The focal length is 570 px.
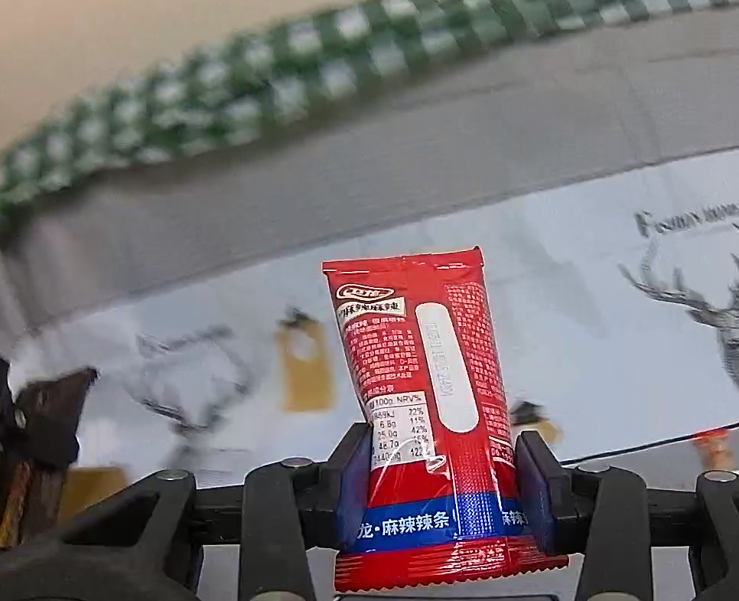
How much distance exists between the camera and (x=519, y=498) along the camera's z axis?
0.12m

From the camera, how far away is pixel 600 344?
53.4cm

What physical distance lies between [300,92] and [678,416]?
0.53 metres

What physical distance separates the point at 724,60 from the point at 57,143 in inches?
34.18

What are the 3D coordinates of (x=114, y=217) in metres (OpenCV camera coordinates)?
(-0.335, -0.106, 0.690)

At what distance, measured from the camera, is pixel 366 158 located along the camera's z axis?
638 mm

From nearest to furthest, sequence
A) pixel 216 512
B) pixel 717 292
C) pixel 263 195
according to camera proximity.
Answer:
1. pixel 216 512
2. pixel 717 292
3. pixel 263 195

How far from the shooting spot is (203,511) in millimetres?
91

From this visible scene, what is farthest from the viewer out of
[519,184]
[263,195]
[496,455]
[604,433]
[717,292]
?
[263,195]

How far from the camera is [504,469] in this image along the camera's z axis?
12.9cm

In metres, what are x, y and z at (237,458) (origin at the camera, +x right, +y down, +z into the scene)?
(-0.144, 0.166, 0.585)

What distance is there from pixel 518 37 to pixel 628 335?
36.0 centimetres

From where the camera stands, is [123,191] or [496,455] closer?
[496,455]

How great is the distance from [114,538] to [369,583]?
59 millimetres

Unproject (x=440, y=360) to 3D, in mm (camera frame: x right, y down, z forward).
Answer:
(19, 16, 155)

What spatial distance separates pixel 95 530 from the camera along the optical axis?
0.255 ft

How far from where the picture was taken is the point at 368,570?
0.383 feet

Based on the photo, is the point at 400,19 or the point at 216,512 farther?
the point at 400,19

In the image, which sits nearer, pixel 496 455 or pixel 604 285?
pixel 496 455

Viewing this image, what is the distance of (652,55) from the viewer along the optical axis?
1.874 ft

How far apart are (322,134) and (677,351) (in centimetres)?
45.3

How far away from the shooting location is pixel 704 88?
0.56 metres

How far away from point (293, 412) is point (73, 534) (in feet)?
1.84
